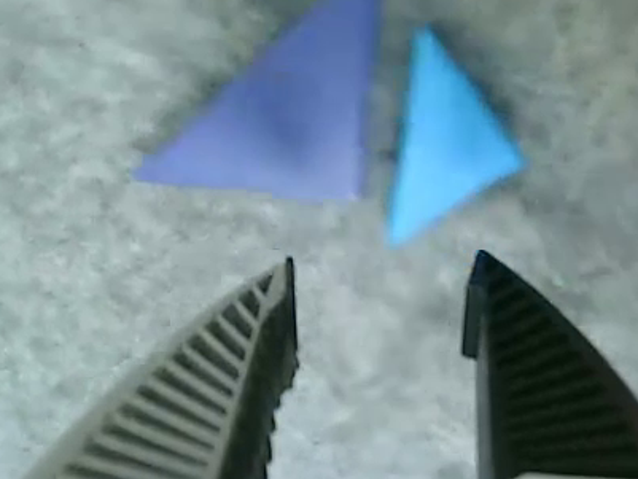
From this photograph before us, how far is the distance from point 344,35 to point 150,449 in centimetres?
7.8

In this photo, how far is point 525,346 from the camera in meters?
0.105

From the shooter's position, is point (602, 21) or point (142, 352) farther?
point (142, 352)

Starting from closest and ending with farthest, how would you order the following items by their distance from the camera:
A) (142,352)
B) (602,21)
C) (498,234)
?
(602,21) < (498,234) < (142,352)

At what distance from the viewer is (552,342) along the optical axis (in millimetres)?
105

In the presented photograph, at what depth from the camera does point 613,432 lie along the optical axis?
0.287ft

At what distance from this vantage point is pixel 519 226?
0.157m

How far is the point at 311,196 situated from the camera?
141mm

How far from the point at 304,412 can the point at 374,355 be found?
2.5 cm

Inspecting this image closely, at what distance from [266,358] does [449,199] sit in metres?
0.057

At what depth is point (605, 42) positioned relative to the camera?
0.446ft

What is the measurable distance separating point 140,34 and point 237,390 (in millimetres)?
76

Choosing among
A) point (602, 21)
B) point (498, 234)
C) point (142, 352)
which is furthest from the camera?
point (142, 352)

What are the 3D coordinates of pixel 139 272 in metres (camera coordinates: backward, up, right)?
(-0.167, -0.007, -0.041)

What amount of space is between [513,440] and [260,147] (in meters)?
0.074

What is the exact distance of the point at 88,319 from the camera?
17.4 centimetres

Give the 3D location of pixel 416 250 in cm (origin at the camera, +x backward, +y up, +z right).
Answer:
(-16.1, -0.3, 2.2)

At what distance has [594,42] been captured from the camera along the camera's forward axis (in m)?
0.136

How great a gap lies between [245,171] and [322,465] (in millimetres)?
92

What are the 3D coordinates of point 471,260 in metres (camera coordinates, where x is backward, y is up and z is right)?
(-0.161, -0.005, 0.035)

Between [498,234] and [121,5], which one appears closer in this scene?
[121,5]

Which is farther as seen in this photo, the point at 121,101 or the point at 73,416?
the point at 73,416

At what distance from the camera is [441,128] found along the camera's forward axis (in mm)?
138
